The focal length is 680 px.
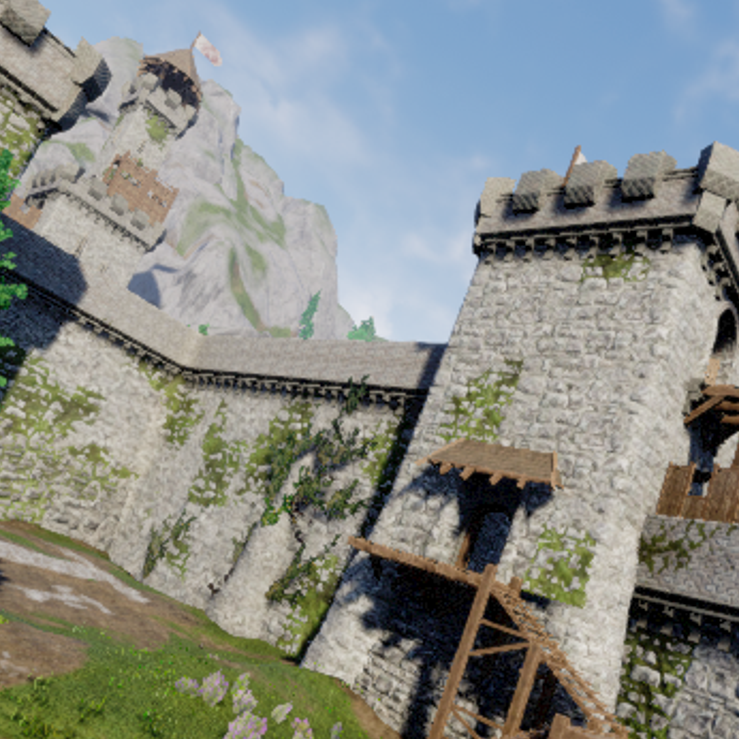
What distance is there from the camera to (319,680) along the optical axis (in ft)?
75.4

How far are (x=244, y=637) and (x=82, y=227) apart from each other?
5985 centimetres

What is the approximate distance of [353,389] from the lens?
3627 cm

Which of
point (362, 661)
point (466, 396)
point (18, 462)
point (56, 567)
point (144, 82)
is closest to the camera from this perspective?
point (362, 661)

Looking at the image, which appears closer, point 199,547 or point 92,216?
point 199,547

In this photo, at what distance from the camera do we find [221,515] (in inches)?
1553

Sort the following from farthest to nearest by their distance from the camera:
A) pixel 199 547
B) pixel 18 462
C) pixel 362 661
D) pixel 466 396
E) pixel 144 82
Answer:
pixel 144 82 > pixel 18 462 > pixel 199 547 > pixel 466 396 > pixel 362 661

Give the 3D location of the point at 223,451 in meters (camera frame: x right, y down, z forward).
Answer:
(-8.56, 5.12, 42.31)

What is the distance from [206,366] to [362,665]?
27.3 metres

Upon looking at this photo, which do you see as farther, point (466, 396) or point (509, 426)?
point (466, 396)

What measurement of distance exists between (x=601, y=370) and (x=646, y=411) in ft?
7.94

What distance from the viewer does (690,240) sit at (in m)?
24.0

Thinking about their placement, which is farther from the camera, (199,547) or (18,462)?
(18,462)

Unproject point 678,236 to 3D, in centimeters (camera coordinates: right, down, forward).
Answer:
(1133, -484, 2442)

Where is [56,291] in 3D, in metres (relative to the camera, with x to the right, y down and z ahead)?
(-17.87, -4.23, 43.45)

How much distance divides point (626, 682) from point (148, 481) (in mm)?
34336

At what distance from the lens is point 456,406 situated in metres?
27.6

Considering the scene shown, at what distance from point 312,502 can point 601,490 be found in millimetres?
16811

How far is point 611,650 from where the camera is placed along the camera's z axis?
765 inches

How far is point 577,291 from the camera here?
2627cm

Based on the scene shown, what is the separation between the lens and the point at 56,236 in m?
78.3

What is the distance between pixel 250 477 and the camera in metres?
39.3

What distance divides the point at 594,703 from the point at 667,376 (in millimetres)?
11244
